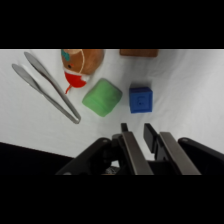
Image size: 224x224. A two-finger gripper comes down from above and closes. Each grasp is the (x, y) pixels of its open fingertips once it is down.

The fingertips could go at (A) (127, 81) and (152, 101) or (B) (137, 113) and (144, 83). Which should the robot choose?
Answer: B

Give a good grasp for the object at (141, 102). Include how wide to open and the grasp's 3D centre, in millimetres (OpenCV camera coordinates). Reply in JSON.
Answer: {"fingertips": [[125, 99], [153, 98]], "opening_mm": 77, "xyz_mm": [76, -40, 338]}

